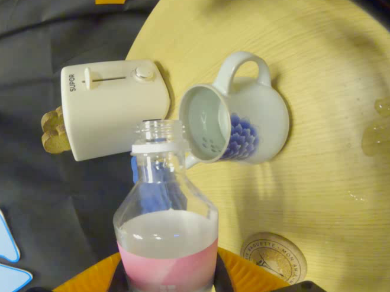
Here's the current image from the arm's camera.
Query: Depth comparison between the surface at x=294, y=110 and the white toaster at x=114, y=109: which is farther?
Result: white toaster at x=114, y=109
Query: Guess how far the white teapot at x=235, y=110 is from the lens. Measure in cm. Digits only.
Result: 13.5
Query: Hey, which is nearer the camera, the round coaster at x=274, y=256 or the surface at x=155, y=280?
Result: surface at x=155, y=280
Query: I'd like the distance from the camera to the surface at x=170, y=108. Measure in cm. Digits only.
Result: 31.4
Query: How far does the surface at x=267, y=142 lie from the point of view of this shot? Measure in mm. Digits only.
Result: 154
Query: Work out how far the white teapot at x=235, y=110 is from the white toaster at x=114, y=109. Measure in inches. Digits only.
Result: 7.3
